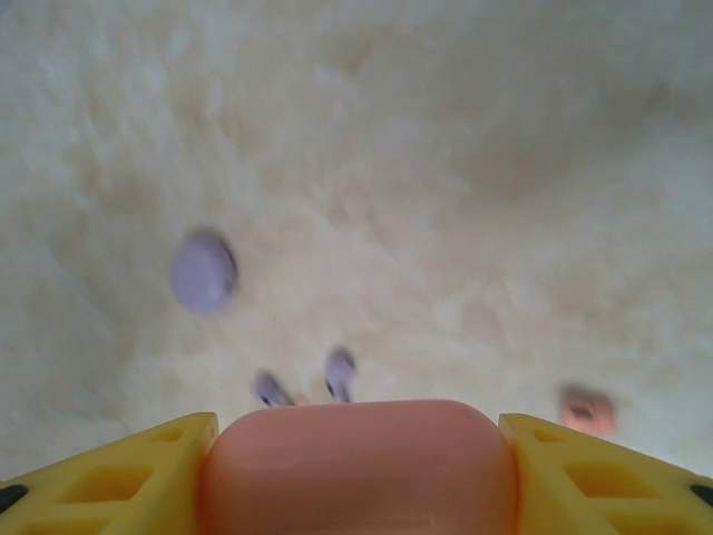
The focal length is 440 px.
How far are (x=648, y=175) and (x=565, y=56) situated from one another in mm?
62

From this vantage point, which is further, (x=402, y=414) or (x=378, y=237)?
(x=378, y=237)

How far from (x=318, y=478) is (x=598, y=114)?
18.6 centimetres

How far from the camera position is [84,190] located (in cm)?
36.9

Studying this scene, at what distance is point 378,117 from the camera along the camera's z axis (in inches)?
9.15

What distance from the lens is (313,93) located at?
0.823 feet

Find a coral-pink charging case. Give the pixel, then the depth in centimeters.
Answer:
[358,468], 7.0 centimeters

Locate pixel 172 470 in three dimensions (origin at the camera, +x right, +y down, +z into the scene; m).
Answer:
(-0.029, 0.031, 0.069)

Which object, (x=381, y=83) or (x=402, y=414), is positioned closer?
(x=402, y=414)

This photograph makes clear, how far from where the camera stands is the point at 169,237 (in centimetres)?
31.9

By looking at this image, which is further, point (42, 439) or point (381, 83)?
point (42, 439)

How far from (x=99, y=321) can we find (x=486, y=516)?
384mm

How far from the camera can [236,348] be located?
294 millimetres

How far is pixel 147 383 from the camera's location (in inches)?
13.54

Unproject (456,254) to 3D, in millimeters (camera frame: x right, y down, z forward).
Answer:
(49, -9, 217)

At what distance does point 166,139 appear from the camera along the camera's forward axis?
31.4 cm

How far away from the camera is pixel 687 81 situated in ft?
0.550

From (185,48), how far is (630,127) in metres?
0.277
